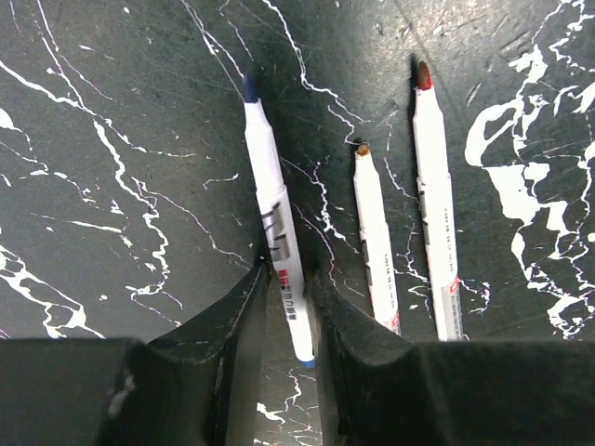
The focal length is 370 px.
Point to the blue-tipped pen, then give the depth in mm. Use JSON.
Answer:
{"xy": [274, 186], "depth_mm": 117}

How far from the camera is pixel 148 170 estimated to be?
4.71 inches

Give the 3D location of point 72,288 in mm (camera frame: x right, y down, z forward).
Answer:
(-94, 27, 156)

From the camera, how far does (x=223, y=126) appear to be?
0.110 meters

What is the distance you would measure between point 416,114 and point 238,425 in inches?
3.55

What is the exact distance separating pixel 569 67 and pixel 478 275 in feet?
0.266

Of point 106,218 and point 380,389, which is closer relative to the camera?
point 380,389

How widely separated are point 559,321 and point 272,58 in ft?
0.564

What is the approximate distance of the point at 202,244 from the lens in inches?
5.49

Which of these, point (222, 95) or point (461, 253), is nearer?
point (222, 95)

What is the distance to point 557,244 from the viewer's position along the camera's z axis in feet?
0.452

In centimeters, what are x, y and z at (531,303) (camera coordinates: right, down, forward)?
(10.6, 3.4, 15.9)

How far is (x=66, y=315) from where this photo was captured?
167 mm

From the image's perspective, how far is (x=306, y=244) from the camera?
0.139 metres

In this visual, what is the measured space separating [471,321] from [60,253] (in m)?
0.179

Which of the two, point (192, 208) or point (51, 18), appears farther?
point (192, 208)

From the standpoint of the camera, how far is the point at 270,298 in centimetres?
15.9

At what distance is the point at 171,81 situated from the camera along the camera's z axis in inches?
4.00
